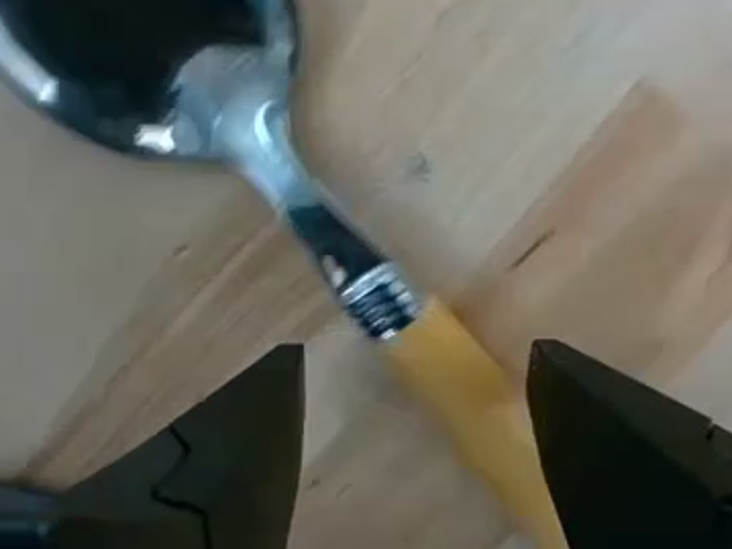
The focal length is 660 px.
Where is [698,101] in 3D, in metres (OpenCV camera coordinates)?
(0.050, -0.026, 0.098)

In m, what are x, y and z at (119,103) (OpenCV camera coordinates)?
(-0.034, -0.024, 0.090)

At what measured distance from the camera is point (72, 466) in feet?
0.387

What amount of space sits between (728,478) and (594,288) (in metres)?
0.049

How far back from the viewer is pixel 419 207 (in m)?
0.102

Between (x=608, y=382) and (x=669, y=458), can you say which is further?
(x=608, y=382)

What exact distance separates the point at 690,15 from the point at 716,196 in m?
0.029

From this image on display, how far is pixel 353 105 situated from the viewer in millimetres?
96

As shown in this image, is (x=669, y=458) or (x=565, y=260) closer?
(x=669, y=458)

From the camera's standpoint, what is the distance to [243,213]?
0.101 meters

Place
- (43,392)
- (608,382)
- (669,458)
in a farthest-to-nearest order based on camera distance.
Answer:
(43,392) > (608,382) > (669,458)

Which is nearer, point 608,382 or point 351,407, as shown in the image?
point 608,382

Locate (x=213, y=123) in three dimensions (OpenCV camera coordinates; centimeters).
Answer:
(-2.1, -2.1, 9.1)

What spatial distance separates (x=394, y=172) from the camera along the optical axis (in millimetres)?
100

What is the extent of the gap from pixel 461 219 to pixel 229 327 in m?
0.042

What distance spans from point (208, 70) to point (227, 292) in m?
0.035

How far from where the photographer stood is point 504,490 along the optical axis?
0.114 m

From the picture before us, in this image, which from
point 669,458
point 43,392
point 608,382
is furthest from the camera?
point 43,392

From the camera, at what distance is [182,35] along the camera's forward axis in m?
0.087

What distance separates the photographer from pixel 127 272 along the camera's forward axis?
0.104 m

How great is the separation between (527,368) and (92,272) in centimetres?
7.2

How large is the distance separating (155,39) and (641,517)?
0.084 m

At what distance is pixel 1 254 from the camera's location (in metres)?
0.102
